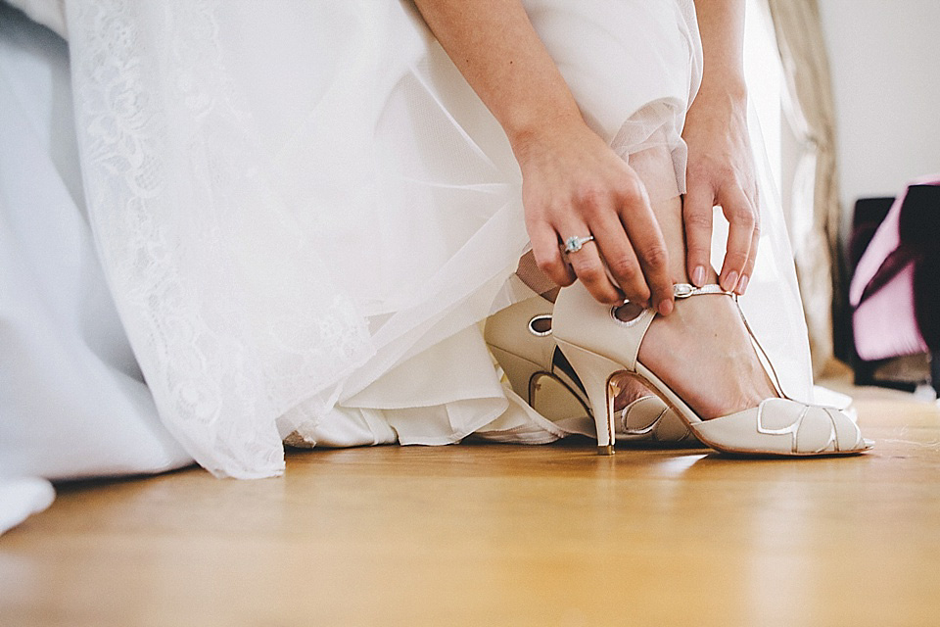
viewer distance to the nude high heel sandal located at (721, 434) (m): 0.85
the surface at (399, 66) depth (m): 0.91
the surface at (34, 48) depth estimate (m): 0.84
